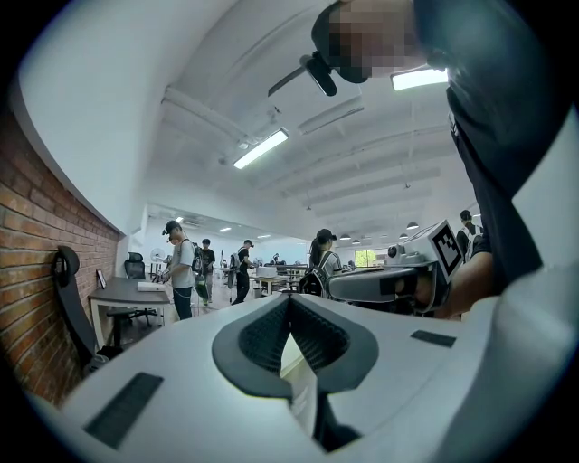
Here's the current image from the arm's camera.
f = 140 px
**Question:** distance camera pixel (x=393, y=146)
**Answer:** 2.44 m or so.

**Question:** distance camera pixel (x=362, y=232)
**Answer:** 5.33 m or so.

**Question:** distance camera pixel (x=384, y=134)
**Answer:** 2.04 m or so.

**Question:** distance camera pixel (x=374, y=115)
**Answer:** 1.71 m or so.

